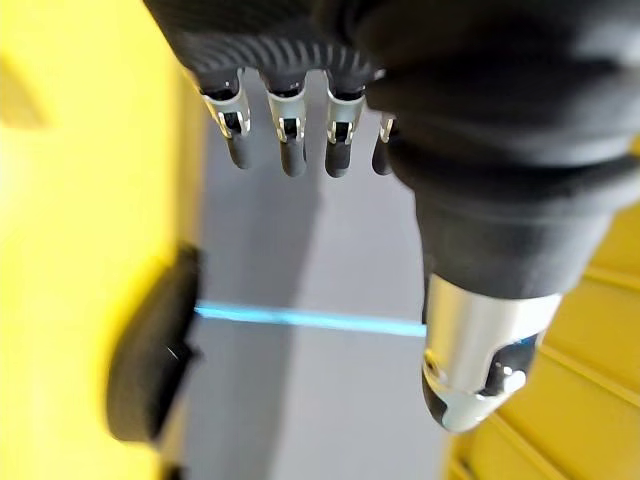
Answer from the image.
* **deeper of pixel (103, 36) and pixel (227, 123):** Pixel (103, 36)
* **deeper of pixel (89, 43) and pixel (97, 156):** Pixel (97, 156)
* **deeper of pixel (25, 236) and pixel (45, 422):** Pixel (45, 422)
* **range pixel (97, 156) to pixel (258, 29):** 19.3 centimetres
* **pixel (258, 29) z-depth:** 7.2 centimetres
